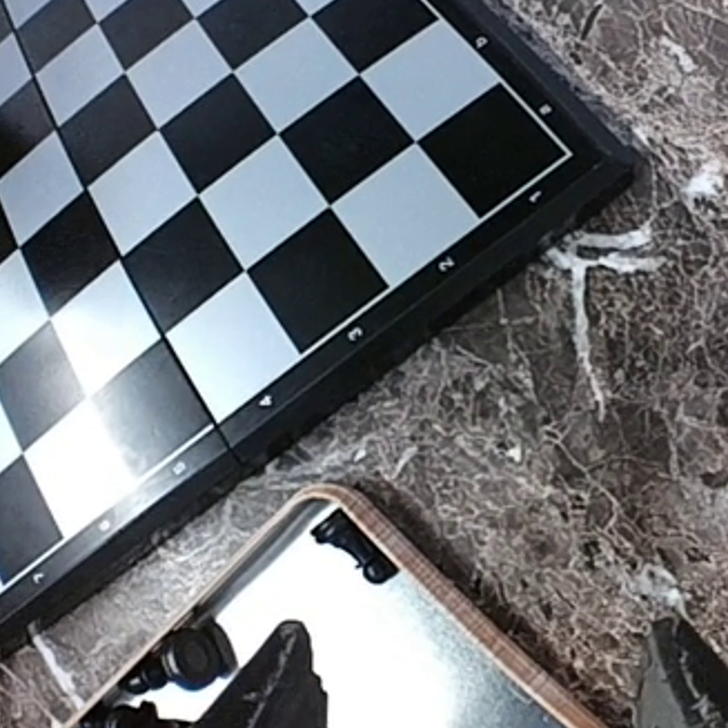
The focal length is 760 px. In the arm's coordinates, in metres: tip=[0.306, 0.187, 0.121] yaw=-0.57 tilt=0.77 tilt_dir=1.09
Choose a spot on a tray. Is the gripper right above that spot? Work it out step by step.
Tray: at (455, 615)
Where the gripper would land: (518, 584)
Error right in the picture: about -0.016 m
Error up in the picture: about -0.007 m
Picture right, in the arm's axes = (cos(yaw), sin(yaw)) = (cos(-0.57), sin(-0.57)) = (0.842, -0.540)
Picture up, in the arm's axes = (-sin(yaw), cos(yaw)) = (0.540, 0.842)
Move = error right * picture right + error up * picture up = -0.016 * (0.842, -0.540) + (-0.007) * (0.540, 0.842) = (-0.017, 0.003) m
New position = tip + move = (0.306, 0.187) + (-0.017, 0.003) = (0.289, 0.190) m
Length of the move = sqrt((-0.017)^2 + 0.003^2) = 0.017 m
Lined up (within 0.02 m)? 0.017 < 0.02, so yes
